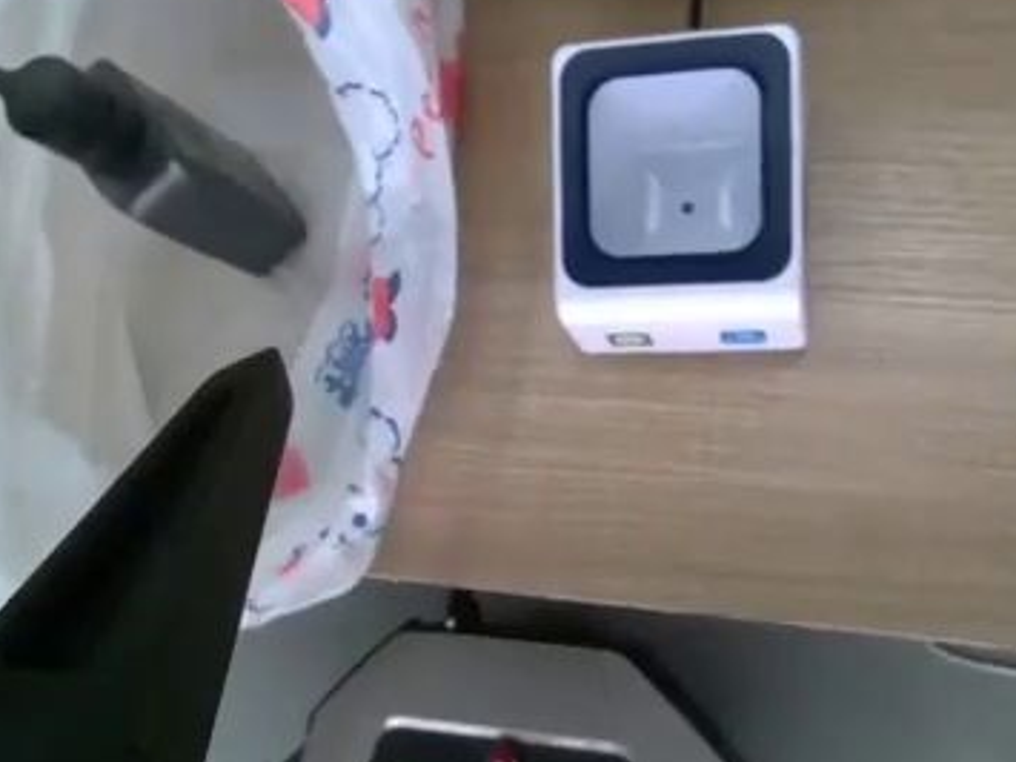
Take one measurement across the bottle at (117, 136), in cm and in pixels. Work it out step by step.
Actual size ≈ 13.3 cm
Edge pixels: (13, 69), (292, 249)
Size in pixels = √((292 - 13)² + (249 - 69)²) = 332 px
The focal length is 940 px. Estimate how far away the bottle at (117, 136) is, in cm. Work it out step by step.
Depth = focal length × actual size / size in pixels = 940 × 13.3 / 332 = 37.7 cm
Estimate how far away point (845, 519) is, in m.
0.375
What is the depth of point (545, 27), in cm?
42.6
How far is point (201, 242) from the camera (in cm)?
39.5
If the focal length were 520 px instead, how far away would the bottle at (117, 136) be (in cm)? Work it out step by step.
Depth = focal length × actual size / size in pixels = 520 × 13.3 / 332 = 20.8 cm
